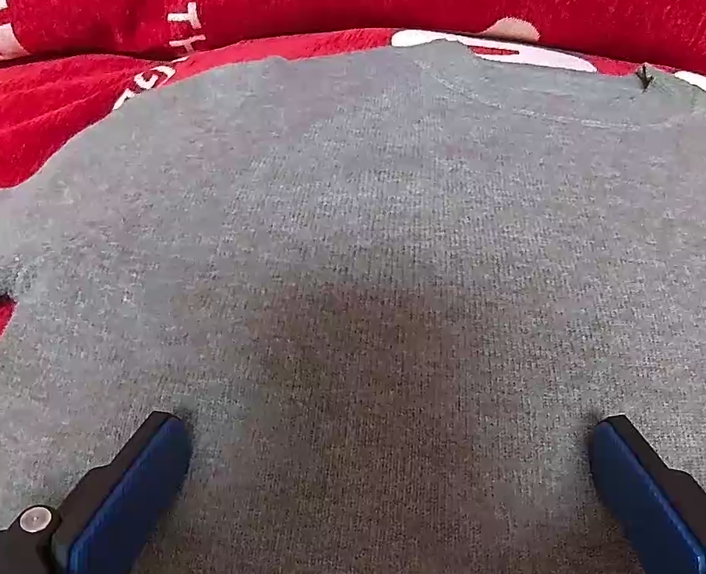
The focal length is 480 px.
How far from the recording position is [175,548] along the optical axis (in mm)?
93

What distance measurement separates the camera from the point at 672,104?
213mm

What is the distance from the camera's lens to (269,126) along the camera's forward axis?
0.199 metres

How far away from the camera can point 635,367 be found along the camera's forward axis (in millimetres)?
115

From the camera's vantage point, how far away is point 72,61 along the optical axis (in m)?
0.350

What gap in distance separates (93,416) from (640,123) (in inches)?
10.19

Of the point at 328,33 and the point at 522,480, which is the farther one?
the point at 328,33

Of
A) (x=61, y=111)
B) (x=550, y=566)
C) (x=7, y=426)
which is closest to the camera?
(x=550, y=566)

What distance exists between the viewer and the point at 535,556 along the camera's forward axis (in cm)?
8.7

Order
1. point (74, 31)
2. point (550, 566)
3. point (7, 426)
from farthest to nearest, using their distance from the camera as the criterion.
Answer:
point (74, 31), point (7, 426), point (550, 566)

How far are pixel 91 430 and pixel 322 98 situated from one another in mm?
172

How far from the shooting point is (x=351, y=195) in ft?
0.538

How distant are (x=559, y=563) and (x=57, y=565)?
0.099 m

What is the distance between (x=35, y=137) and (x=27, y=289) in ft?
0.652

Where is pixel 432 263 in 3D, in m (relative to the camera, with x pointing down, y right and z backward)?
(-0.007, 0.024, -0.142)

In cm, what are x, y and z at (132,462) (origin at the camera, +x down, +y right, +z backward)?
(3.6, -4.5, -8.6)

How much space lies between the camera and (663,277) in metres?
0.134

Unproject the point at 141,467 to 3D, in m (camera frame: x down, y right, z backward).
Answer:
(0.037, -0.044, -0.087)

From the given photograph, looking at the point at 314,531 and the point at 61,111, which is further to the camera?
the point at 61,111

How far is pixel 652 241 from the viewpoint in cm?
14.5

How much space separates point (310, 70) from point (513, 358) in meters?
0.191

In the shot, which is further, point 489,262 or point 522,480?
point 489,262

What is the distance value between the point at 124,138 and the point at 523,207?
18.3 cm
